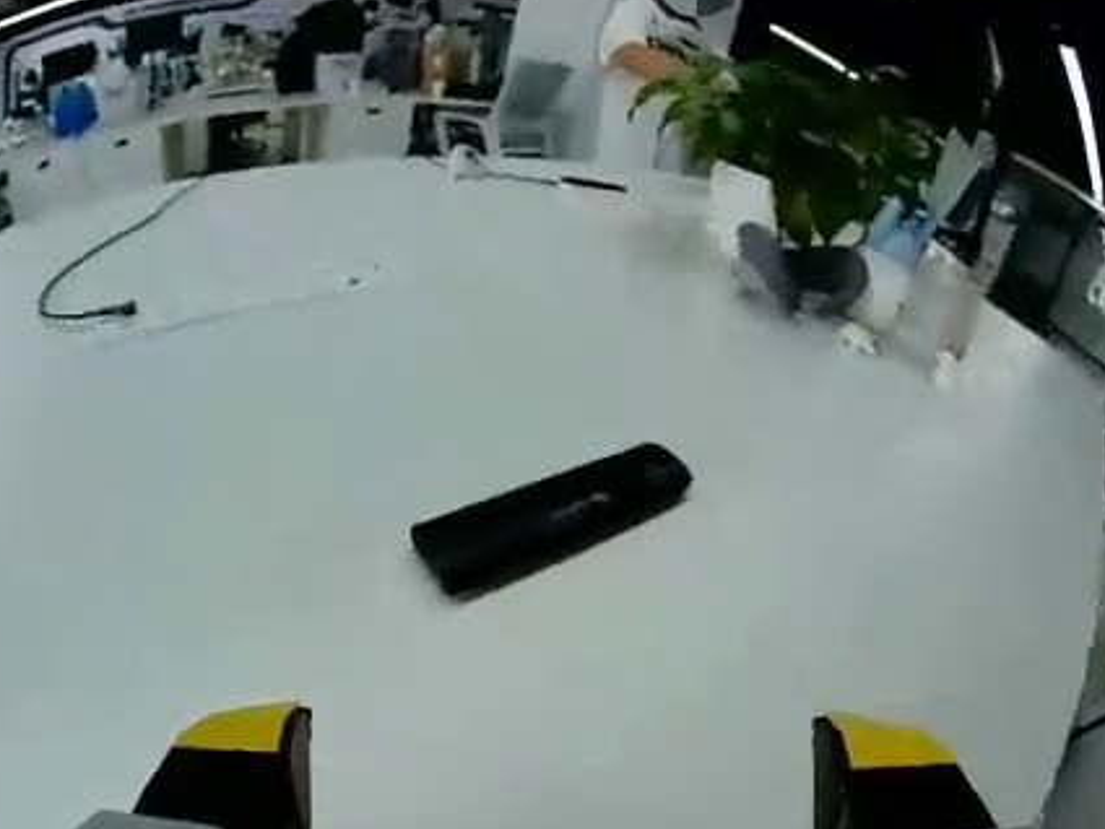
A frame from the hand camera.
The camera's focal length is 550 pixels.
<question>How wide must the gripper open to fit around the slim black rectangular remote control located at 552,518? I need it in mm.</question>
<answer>39</answer>
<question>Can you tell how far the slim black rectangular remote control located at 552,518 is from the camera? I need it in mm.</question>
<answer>250</answer>
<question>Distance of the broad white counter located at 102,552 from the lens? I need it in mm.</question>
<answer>184</answer>
